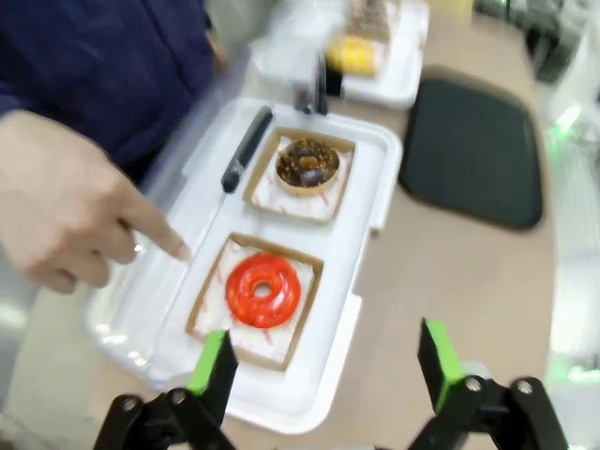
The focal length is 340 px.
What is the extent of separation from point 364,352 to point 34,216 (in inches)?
14.50

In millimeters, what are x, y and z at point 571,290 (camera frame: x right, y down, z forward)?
(562, 124, 537)

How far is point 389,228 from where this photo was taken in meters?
0.465

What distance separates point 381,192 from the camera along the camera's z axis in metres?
0.466

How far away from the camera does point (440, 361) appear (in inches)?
4.16

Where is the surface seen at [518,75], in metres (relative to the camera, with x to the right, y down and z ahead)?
(0.519, -0.367, 0.630)

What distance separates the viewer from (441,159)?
1.695 feet

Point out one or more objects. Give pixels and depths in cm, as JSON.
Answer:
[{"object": "red donut", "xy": [263, 288], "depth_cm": 41.7}, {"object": "tray", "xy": [474, 149], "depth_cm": 52.6}, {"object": "dish", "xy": [201, 313], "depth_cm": 40.5}]

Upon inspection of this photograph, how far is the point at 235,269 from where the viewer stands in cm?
40.4

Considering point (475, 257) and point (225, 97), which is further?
point (475, 257)

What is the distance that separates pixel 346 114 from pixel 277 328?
1.228ft

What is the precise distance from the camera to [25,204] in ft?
0.498

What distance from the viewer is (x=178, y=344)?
0.395 m

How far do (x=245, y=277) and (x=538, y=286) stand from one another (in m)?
0.418

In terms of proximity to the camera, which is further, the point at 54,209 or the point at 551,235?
the point at 551,235

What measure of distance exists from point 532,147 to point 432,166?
23.8cm

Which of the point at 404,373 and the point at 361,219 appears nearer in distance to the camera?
the point at 404,373

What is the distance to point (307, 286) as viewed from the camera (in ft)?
1.368
